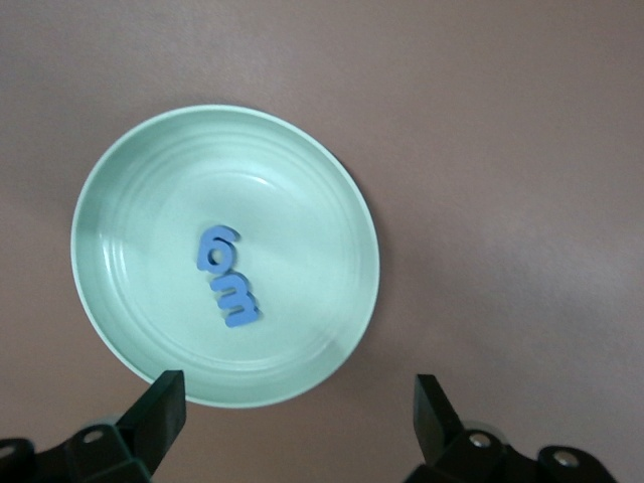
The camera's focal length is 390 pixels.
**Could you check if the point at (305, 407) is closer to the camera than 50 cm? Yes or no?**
yes

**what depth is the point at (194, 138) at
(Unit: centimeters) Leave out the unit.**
24.6

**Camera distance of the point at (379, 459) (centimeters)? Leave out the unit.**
30.4

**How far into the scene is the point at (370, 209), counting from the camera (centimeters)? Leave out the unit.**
26.4

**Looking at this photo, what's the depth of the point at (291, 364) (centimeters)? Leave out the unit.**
27.4

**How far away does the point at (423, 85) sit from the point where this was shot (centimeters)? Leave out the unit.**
24.6

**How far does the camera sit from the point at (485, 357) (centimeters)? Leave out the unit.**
28.2

